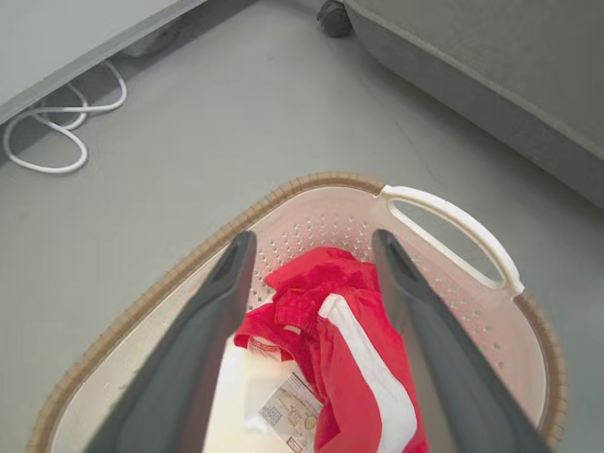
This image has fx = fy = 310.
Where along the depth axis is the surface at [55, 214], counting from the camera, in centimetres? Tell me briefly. Relative to the camera, the surface at [55, 214] sits at a depth of 41.4 centimetres.
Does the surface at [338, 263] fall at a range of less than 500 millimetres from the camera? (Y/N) Y.
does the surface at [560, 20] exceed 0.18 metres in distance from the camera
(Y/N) Y.
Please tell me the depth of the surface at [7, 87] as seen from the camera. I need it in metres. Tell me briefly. The distance from the camera to the surface at [7, 87] is 0.383 metres.
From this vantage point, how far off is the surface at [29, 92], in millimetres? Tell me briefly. The camera sees the surface at [29, 92] at a depth of 405 millimetres.
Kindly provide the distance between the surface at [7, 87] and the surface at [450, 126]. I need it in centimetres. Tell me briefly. The distance of the surface at [7, 87] from the surface at [450, 126] is about 59.1 centimetres.
